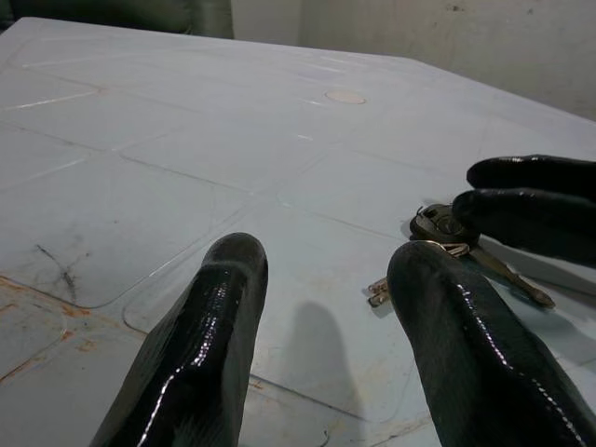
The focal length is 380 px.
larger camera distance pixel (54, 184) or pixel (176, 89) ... Pixel (176, 89).
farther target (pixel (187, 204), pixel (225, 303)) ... Pixel (187, 204).
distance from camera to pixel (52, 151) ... 24 cm.
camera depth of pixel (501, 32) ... 86 cm.
